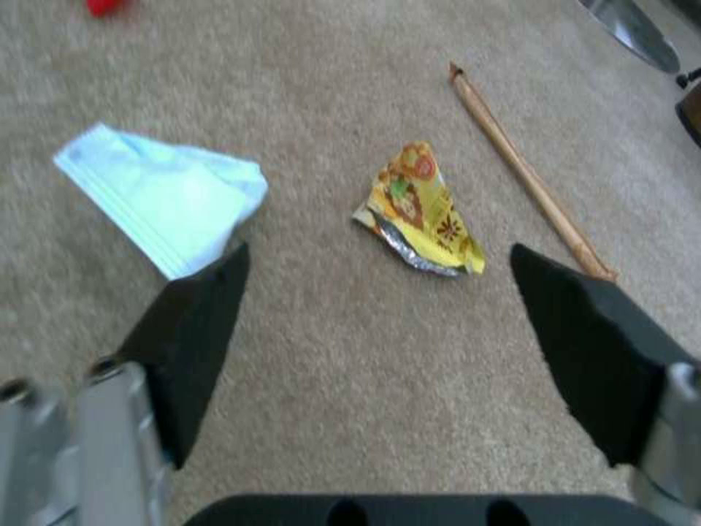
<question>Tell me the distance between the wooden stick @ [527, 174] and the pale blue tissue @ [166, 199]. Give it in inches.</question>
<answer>15.1 inches</answer>
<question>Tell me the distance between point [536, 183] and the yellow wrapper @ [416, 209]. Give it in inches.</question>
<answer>7.5 inches</answer>
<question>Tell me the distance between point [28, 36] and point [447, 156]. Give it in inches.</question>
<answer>14.5 inches</answer>
